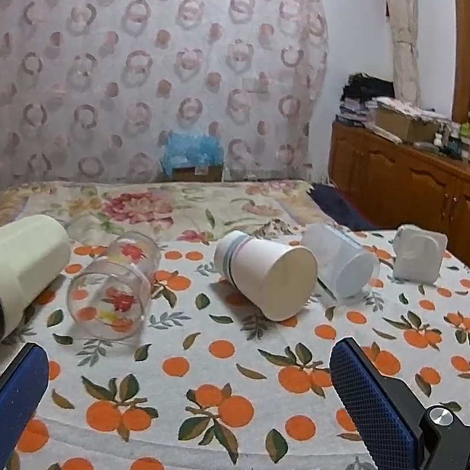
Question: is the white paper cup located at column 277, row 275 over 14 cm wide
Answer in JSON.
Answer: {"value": false}

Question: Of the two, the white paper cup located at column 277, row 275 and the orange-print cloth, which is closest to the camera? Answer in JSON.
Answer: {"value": "orange-print cloth"}

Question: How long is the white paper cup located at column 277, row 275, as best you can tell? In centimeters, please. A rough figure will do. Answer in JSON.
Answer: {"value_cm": 10}

